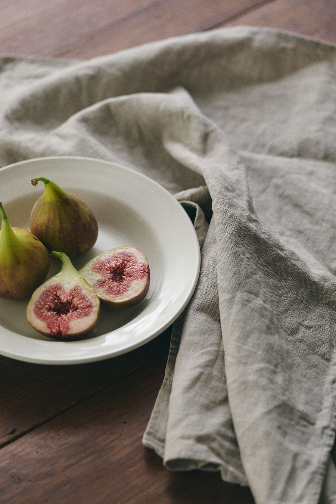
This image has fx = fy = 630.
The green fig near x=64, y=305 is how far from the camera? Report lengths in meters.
0.438 meters.
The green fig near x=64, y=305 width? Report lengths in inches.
Roughly 1.9 inches.
